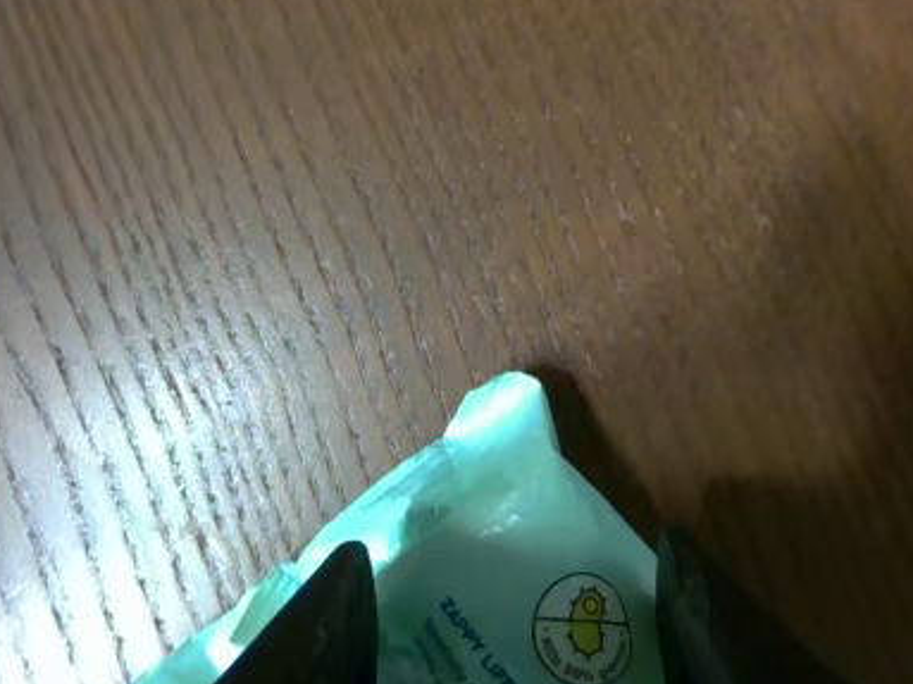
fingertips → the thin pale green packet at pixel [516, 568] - 0.2 in
